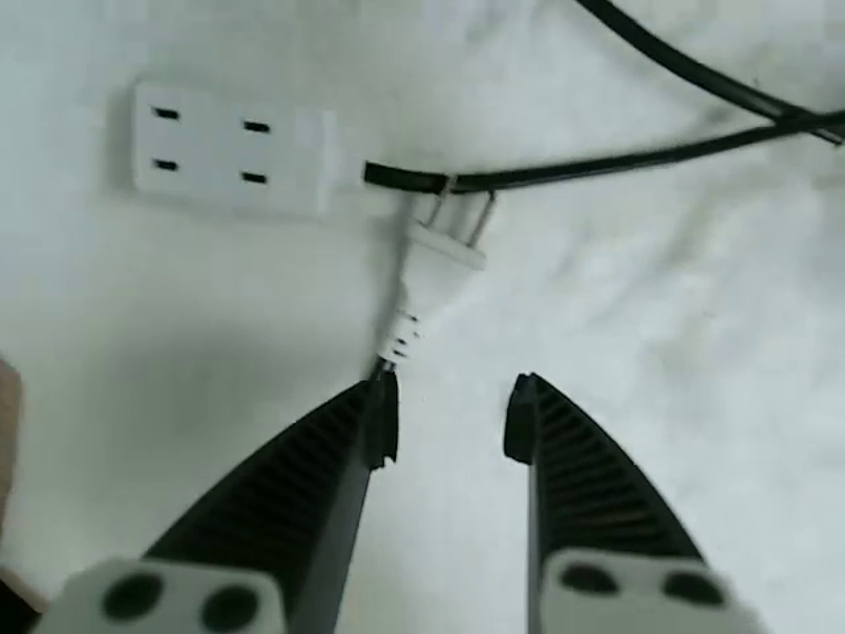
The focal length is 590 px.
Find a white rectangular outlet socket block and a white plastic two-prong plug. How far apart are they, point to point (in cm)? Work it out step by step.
White rectangular outlet socket block: pixel (209, 151), depth ≈ 16.3 cm
White plastic two-prong plug: pixel (444, 256), depth ≈ 16.8 cm
Difference across the image ≈ 7.0 cm
Depth difference = 16.8 - 16.3 = 0.5 cm
Straight-line distance = sqrt(difference across the image^2 + depth difference^2) = sqrt(7.0^2 + 0.5^2) = 7.0 cm
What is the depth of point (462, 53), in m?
0.160
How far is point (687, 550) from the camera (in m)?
0.083
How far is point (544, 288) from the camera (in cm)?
17.0
